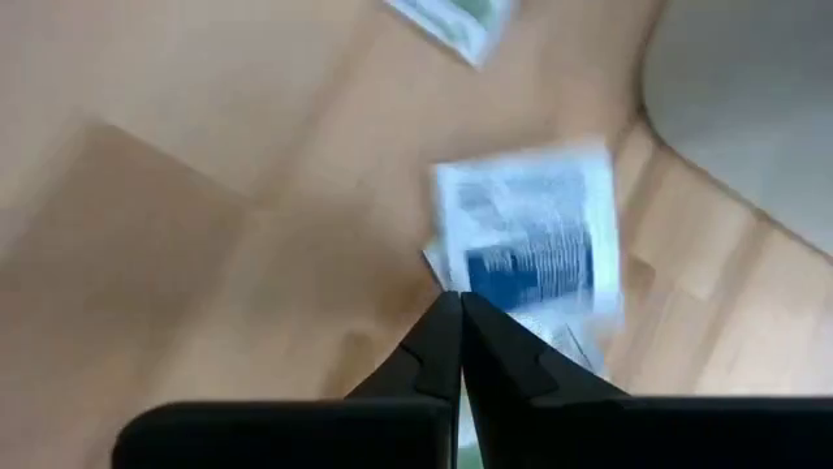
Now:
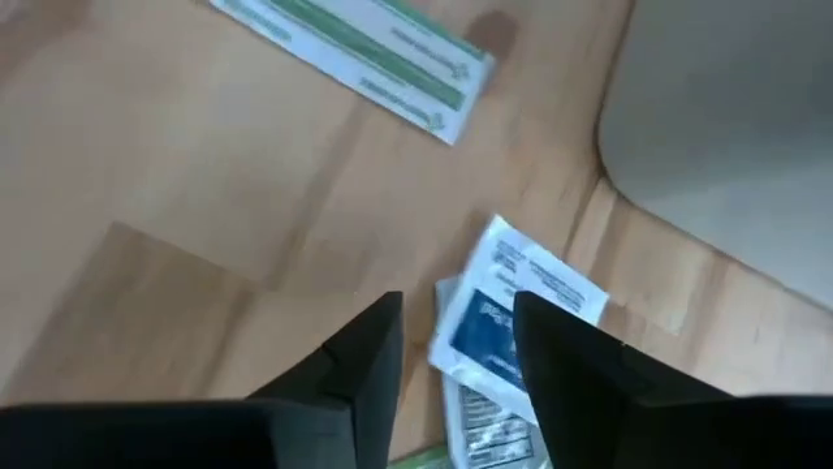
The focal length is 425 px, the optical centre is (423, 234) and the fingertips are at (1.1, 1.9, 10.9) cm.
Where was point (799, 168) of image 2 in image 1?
out of view
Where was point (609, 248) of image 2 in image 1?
[640, 203]
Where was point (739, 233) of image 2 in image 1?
[788, 191]
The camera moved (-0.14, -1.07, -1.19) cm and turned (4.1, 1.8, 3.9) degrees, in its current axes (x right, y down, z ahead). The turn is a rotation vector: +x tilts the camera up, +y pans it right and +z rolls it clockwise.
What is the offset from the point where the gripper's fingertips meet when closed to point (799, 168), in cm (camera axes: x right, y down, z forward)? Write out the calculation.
In image 1: out of view, so can't triangulate
Estimated depth: about 9.7 cm
Right of the camera = (x - centre x) * depth / focal length = (799 - 423) * 9.7 / 425 = 8.6 cm
Down from the camera = (y - centre y) * depth / focal length = (168 - 234) * 9.7 / 425 = -1.5 cm
From the fingertips = (right, down, depth) - fingertips = (8.6, -1.5, 9.7) - (1.1, 1.9, 10.9) = (7.5, -3.4, -1.2) cm
Would the fingertips close on that exact spot? no
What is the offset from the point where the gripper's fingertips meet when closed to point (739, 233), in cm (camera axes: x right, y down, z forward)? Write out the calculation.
In image 1: (788, 191)
Lens distortion: small
Corrected for the turn = (788, 191) rotated by (-4.1, -1.8, -3.9) degrees = (761, 199)
Disparity in y = 199 - 233 = -34 px
Pixels from centre = 199 - 234 = -35 px
Depth = (focal length * move down - pixels from centre * move ahead) / disparity = (425 * (-1.07) - (-35) * (-1.19)) / (-34) = (-454.75 - 41.65) / (-34) = -496.4 / (-34) = 14.6 cm
Right of the camera = (x - centre x) * depth / focal length = (739 - 423) * 14.6 / 425 = 10.9 cm
Down from the camera = (y - centre y) * depth / focal length = (233 - 234) * 14.6 / 425 = 0.0 cm
From the fingertips = (right, down, depth) - fingertips = (10.9, 0.0, 14.6) - (1.1, 1.9, 10.9) = (9.8, -1.9, 3.7) cm
Would the fingertips close on that exact spot? no
